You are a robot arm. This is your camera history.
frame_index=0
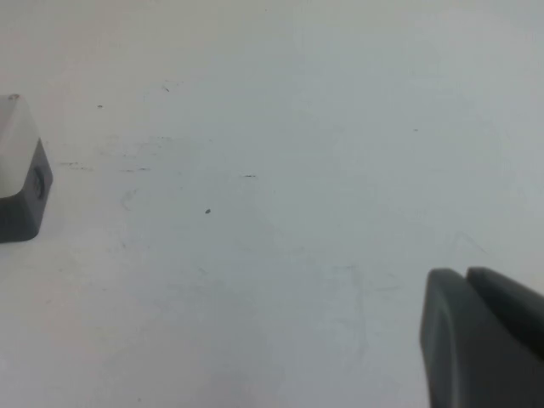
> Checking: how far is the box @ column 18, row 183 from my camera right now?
The camera is 11.7 in from the box @ column 18, row 183.
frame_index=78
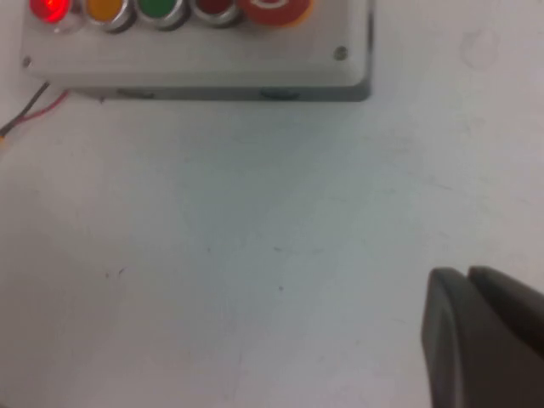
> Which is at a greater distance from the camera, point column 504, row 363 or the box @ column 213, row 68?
It's the box @ column 213, row 68.
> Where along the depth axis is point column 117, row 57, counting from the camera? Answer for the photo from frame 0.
Estimated at 19.1 in.
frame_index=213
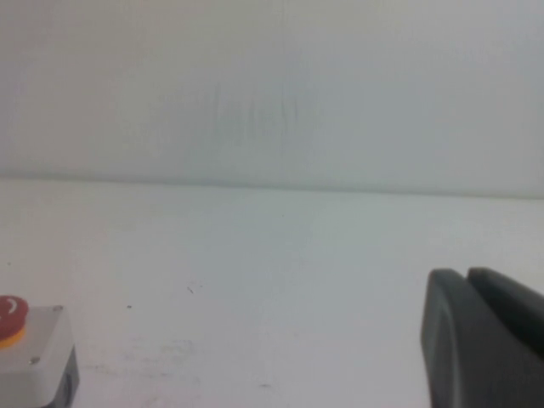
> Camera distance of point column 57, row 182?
The camera is 28.7 in from point column 57, row 182.
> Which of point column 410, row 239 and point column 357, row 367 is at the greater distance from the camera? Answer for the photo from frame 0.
Looks like point column 410, row 239.
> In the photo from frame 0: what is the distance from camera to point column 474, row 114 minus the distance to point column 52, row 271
Around 4.0 in deeper.
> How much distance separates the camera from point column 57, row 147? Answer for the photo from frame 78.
Approximately 14.9 in.
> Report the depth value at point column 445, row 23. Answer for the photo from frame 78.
Around 11.5 in.
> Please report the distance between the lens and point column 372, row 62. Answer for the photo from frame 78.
12.0 in or so.
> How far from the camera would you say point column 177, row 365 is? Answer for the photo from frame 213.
Depth: 15.5 in.
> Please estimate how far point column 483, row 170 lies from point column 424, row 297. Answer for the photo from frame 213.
10.5 in or so.
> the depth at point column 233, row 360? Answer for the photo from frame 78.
12.9 in or so.
